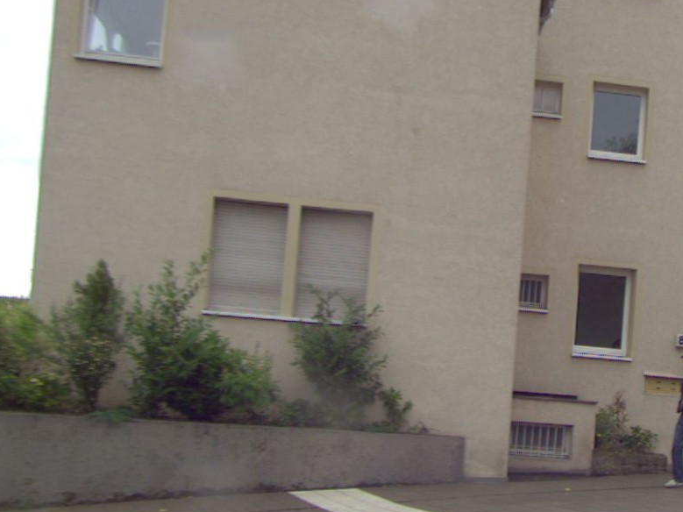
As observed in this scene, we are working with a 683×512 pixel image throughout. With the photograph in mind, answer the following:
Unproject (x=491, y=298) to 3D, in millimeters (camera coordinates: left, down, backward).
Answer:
(-2066, 553, -11757)

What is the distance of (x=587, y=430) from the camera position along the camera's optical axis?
12.5 metres

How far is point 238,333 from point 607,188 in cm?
665

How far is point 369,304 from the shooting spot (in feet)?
38.2

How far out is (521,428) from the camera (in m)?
12.7

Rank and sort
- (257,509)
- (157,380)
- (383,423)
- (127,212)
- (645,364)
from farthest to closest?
(645,364) > (127,212) > (383,423) > (157,380) > (257,509)

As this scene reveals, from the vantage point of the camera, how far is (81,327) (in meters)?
10.1

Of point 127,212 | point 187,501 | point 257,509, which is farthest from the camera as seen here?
point 127,212

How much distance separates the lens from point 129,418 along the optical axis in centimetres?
992

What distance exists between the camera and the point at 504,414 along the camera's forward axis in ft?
37.8

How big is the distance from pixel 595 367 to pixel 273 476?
617 centimetres

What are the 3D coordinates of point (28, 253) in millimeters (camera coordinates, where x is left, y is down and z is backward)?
(4001, 11, -12020)

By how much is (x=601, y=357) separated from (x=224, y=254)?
636 cm

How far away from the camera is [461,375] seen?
458 inches

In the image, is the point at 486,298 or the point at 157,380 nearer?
the point at 157,380

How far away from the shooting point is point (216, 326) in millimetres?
11747

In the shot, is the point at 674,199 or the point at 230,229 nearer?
the point at 230,229

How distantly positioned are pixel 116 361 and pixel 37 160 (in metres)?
2.72

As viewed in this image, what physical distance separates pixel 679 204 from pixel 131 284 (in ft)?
28.9

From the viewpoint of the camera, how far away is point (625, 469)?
12162 mm

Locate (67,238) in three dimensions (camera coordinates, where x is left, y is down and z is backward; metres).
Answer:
(3.50, -0.19, -12.02)

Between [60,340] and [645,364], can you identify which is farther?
[645,364]

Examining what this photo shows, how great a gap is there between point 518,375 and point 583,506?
536 centimetres
